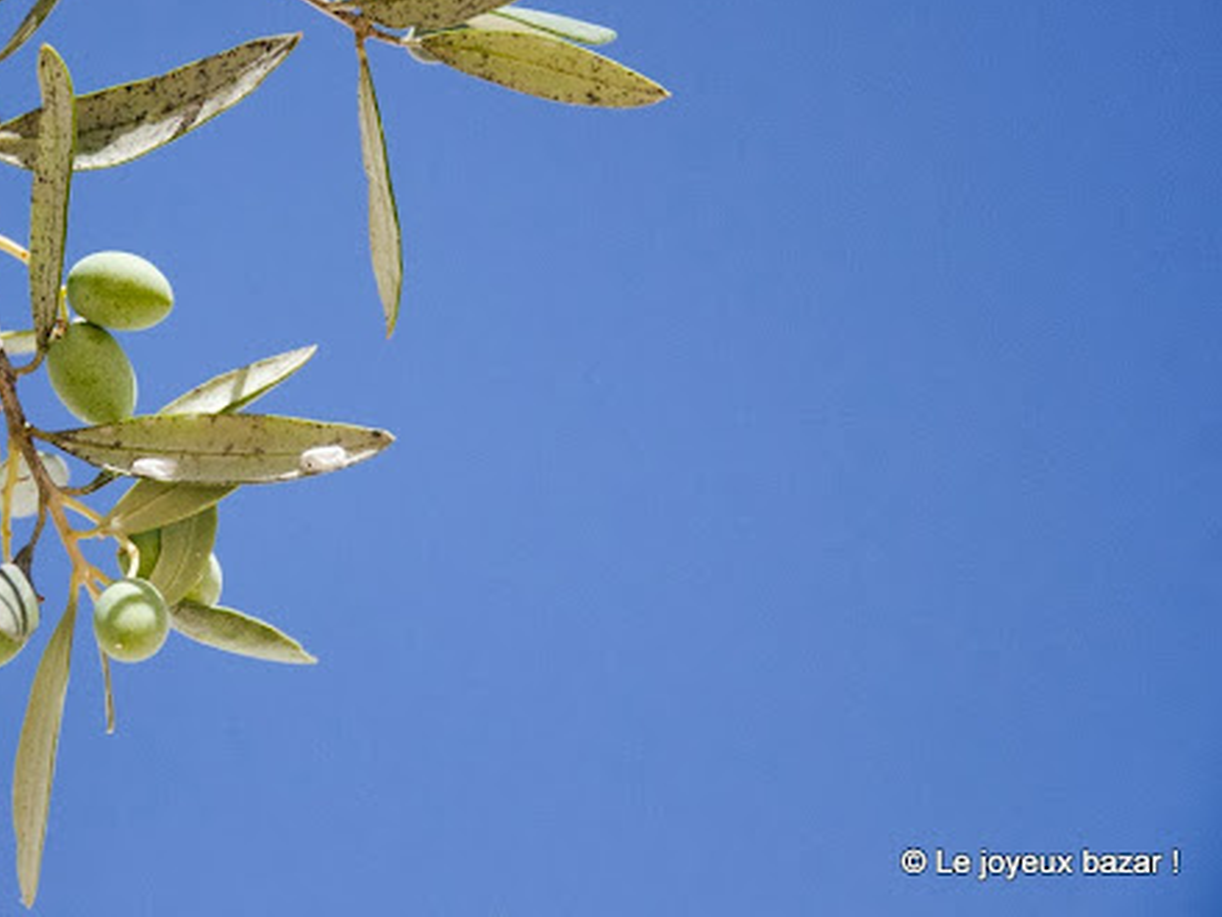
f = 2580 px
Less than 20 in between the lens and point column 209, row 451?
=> Yes.
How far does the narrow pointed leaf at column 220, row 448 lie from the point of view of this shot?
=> 16.1 in.
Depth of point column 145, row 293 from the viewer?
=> 17.0 in.
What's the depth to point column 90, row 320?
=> 17.2 in.
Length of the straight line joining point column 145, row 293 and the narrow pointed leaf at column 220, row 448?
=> 1.4 in.
